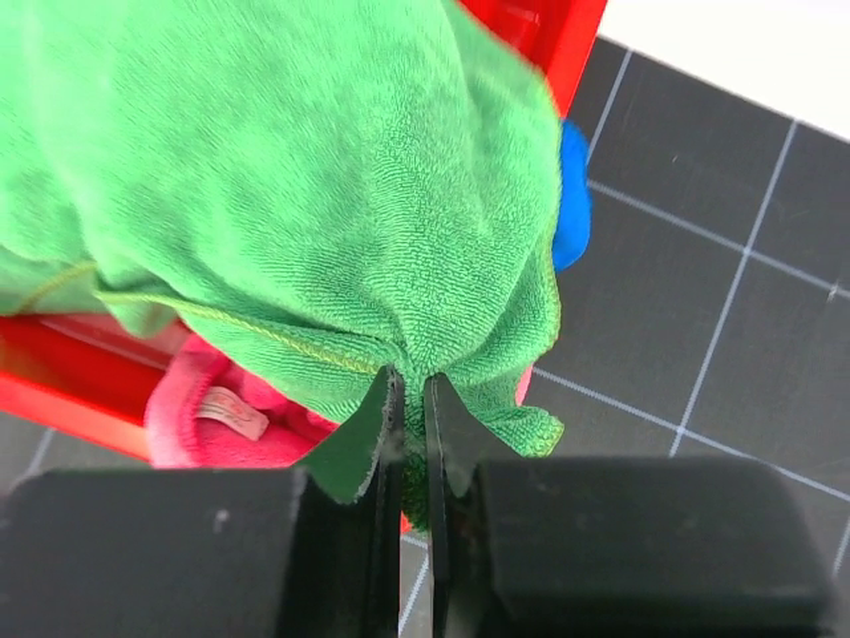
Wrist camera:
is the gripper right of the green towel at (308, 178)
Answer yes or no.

Yes.

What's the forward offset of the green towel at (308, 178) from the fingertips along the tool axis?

52 millimeters.

